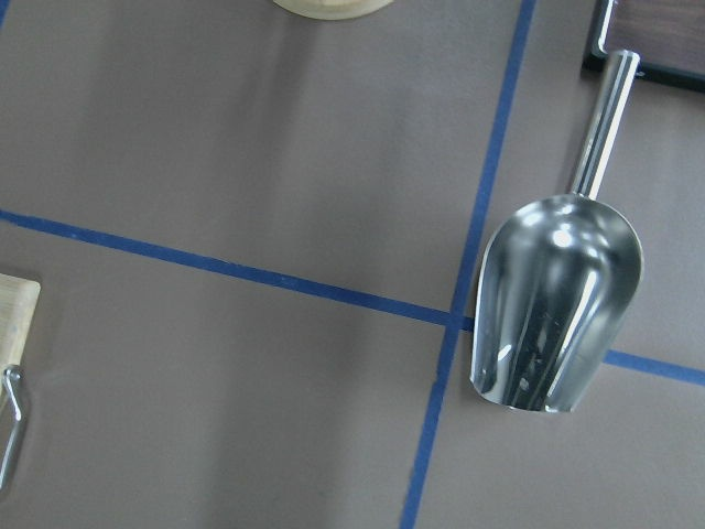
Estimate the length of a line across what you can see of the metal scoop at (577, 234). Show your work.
Real span ≈ 8.1 cm
Opposite edges: (520, 209), (642, 262)
Span in pixels = √((642 - 520)² + (262 - 209)²) = 133 px
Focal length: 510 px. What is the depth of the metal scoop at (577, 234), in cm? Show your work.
Distance = focal length · real span / span in pixels = 510 · 8.1 / 133 = 31.1 cm
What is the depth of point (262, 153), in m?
0.382
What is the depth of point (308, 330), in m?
0.368
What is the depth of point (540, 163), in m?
0.371
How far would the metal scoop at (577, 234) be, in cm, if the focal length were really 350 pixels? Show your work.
Distance = focal length · real span / span in pixels = 350 · 8.1 / 133 = 21.3 cm
